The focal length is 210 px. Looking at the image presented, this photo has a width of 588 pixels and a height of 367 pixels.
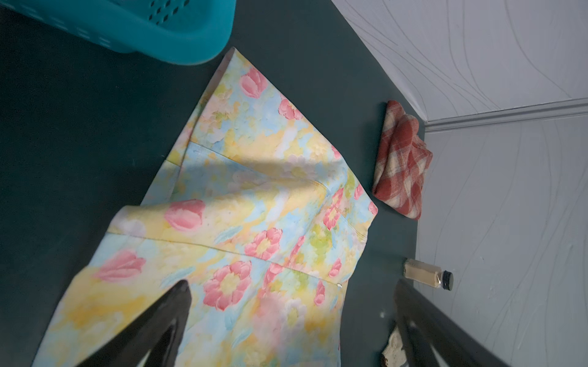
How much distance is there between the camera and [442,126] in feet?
2.22

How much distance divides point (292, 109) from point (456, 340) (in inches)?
9.62

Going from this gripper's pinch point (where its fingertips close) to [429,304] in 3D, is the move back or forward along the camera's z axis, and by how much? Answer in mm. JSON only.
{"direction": "back", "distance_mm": 18}

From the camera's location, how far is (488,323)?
52.3 cm

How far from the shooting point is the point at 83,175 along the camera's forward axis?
0.502 ft

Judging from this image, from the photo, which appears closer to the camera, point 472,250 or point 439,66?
point 439,66

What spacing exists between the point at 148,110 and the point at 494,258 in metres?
0.79

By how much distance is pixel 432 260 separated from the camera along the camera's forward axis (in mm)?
625

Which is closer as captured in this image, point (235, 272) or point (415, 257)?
point (235, 272)

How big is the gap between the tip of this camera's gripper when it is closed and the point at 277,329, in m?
0.22

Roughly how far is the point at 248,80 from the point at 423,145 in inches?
22.08

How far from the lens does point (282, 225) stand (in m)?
0.24

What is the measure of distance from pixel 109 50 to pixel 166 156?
0.09 metres

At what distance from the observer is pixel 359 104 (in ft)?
1.34

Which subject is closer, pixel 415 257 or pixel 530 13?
pixel 530 13

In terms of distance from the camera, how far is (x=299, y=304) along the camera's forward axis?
11.28 inches

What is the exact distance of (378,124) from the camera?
463 mm

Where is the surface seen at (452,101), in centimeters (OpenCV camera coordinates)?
(45.7, -20.0, 58.1)

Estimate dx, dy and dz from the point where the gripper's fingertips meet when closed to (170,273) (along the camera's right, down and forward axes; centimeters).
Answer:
(-10.5, 2.8, 8.5)

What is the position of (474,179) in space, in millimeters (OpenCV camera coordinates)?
(533, 5, 597)

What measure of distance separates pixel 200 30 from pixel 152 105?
0.340 feet

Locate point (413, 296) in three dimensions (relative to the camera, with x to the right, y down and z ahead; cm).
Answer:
(4.9, 4.4, 8.2)

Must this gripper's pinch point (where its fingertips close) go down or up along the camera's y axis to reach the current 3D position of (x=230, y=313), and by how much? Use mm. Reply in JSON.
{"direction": "down", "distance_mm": 83}

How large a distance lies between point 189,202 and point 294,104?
0.630 feet

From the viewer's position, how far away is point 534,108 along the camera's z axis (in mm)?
530

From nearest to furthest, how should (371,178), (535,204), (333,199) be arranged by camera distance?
(333,199)
(371,178)
(535,204)

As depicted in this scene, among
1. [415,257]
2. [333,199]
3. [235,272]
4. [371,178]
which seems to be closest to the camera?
[235,272]
